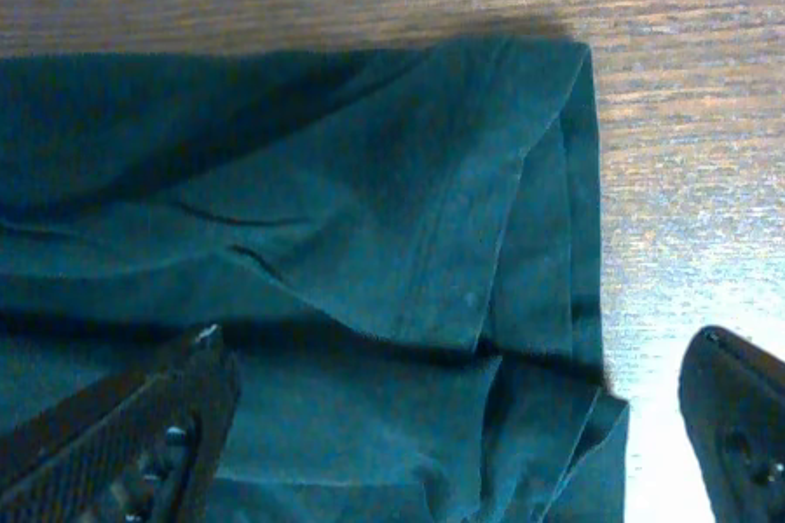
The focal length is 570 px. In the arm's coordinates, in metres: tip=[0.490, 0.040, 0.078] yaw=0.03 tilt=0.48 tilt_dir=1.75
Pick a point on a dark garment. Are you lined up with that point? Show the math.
Dark garment: at (330, 201)
Where the gripper would land: (476, 333)
Error right in the picture ~ -0.044 m
Error up in the picture ~ 0.039 m
Picture right, in the arm's axes = (cos(yaw), sin(yaw)) = (cos(0.03), sin(0.03)) = (1.000, 0.030)
Picture up, in the arm's axes = (-sin(yaw), cos(yaw)) = (-0.030, 1.000)
Move = error right * picture right + error up * picture up = -0.044 * (1.000, 0.030) + 0.039 * (-0.030, 1.000) = (-0.045, 0.038) m
New position = tip + move = (0.490, 0.040) + (-0.045, 0.038) = (0.445, 0.078) m
Length of the move = sqrt((-0.045)**2 + 0.038**2) = 0.059 m
Lined up (within 0.02 m)? 0.059 >= 0.02, so no
